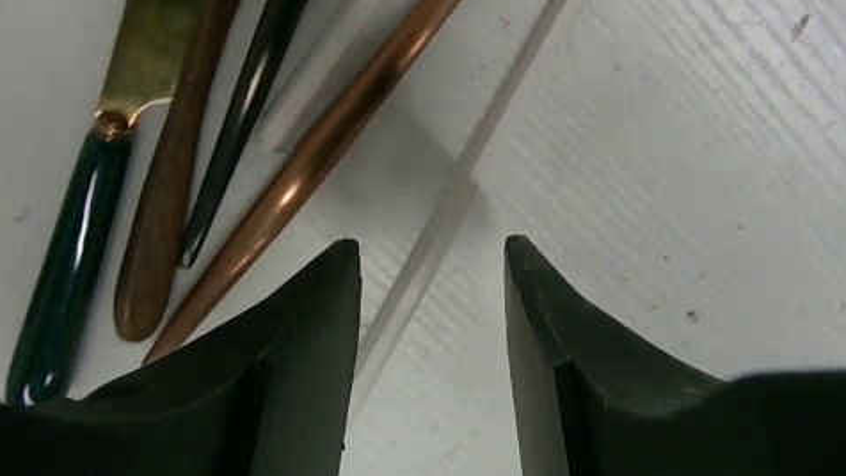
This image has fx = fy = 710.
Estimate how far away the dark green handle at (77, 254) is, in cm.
16.1
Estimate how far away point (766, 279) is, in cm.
17.3
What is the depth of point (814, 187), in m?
0.164
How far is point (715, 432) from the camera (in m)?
0.037
